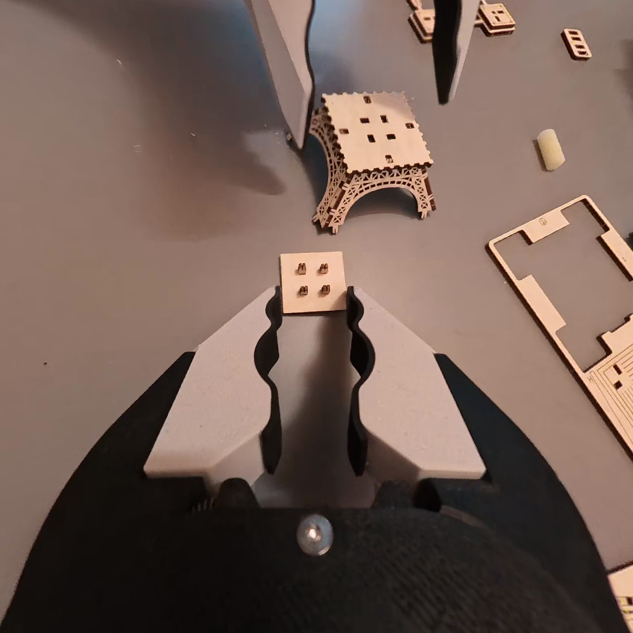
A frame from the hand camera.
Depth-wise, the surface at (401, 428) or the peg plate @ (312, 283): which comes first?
The surface at (401, 428).
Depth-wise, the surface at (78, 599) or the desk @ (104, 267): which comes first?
The surface at (78, 599).
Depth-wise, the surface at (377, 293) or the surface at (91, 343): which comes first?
The surface at (91, 343).
